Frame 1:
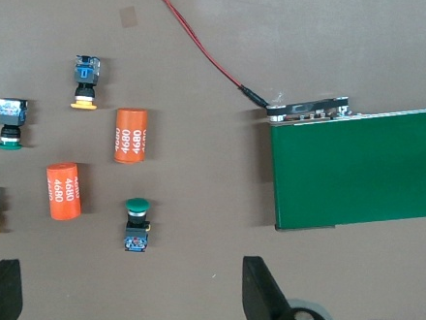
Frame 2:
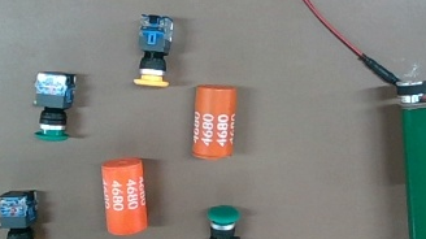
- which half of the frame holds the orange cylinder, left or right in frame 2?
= left
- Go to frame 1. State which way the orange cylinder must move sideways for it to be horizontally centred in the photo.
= right
